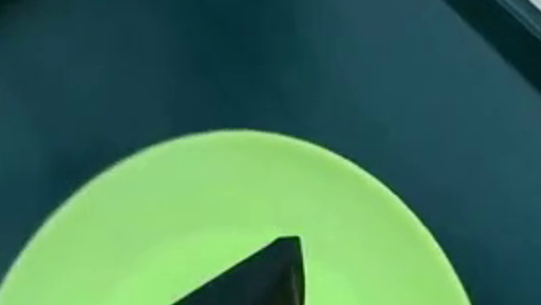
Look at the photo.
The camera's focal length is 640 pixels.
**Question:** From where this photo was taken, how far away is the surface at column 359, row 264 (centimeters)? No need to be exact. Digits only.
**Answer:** 27

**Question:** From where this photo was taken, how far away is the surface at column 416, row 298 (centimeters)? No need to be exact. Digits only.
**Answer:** 25

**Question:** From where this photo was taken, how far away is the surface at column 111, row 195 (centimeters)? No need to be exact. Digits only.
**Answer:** 32

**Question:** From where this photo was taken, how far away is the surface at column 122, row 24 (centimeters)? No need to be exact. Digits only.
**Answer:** 39

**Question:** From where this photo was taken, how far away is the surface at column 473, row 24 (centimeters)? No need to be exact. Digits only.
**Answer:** 29

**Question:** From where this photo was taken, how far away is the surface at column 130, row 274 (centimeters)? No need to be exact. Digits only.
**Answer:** 33

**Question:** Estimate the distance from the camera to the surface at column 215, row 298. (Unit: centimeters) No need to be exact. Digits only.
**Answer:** 8

